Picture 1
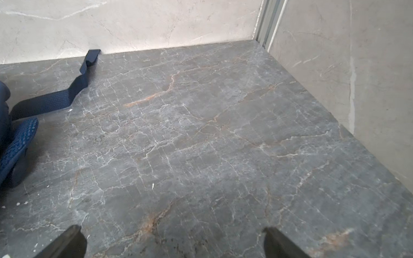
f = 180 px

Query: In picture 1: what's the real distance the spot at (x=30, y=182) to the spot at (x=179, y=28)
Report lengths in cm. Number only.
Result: 37.2
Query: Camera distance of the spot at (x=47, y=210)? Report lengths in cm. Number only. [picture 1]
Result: 15.8
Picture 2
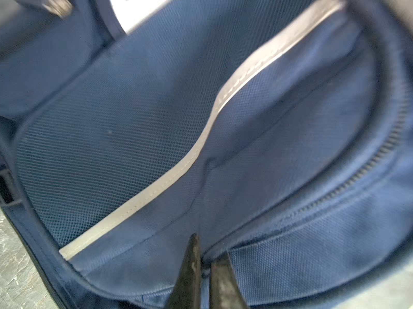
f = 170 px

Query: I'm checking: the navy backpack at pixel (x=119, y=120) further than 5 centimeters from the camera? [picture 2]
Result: yes
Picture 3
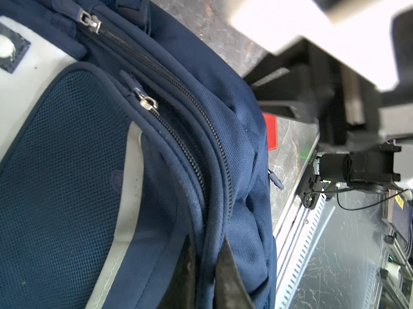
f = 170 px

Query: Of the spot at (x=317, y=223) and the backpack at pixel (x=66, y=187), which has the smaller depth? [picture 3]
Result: backpack at pixel (x=66, y=187)
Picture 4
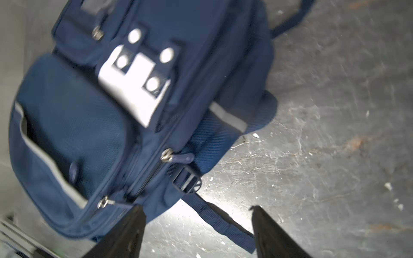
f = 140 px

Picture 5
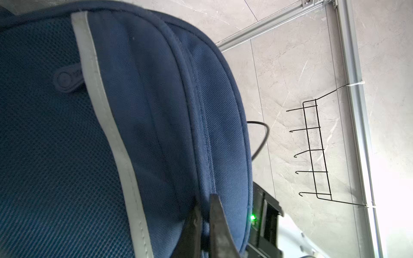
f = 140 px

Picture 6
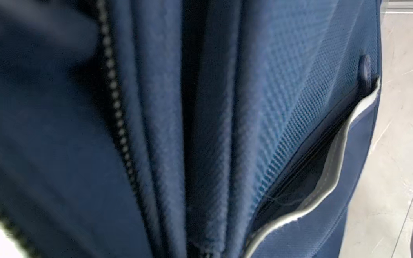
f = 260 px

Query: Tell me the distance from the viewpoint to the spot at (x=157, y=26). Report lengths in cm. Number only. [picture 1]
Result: 38.6
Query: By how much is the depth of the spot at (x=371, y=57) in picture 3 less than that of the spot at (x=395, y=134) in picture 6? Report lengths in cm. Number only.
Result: 64.5
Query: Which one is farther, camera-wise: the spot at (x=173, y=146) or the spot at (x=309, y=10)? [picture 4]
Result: spot at (x=309, y=10)
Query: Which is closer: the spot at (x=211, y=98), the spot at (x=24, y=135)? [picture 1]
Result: spot at (x=24, y=135)
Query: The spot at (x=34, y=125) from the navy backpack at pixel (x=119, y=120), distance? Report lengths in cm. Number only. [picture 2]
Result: 6.1
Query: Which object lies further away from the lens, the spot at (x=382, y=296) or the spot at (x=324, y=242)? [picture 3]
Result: spot at (x=382, y=296)
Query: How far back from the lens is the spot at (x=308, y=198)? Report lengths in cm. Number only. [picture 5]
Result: 58.3
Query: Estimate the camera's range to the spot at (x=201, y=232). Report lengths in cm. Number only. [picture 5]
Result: 7.3
